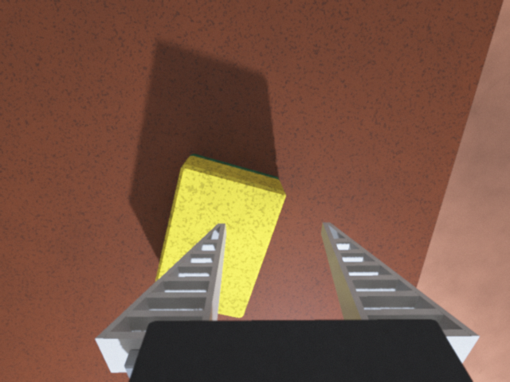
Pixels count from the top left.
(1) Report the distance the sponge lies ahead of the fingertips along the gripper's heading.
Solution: 27 mm
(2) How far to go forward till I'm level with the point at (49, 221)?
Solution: 49 mm
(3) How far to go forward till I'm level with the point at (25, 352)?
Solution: 22 mm
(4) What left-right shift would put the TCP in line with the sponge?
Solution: Left 25 mm
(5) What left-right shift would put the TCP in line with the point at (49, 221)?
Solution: Left 162 mm
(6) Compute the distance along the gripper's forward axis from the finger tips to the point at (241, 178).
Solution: 34 mm
